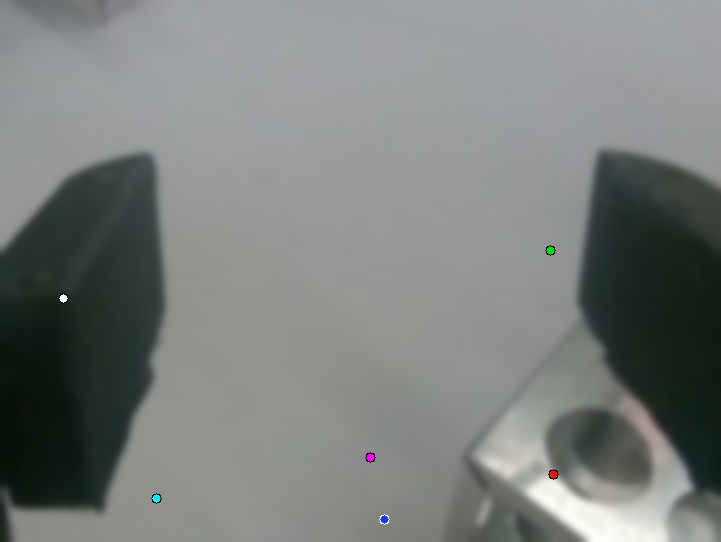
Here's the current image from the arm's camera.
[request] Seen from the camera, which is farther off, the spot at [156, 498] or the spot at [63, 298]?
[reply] Probably the spot at [156, 498].
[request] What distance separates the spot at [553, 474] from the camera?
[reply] 13.5 centimeters, roughly.
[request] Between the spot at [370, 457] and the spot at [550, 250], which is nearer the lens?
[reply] the spot at [370, 457]
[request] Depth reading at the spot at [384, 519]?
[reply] 20.5 centimeters from the camera.
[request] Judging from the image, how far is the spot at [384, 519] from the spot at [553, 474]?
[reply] 8.0 centimeters
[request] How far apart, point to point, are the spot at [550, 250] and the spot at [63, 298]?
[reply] Roughly 22.4 centimeters in a straight line.
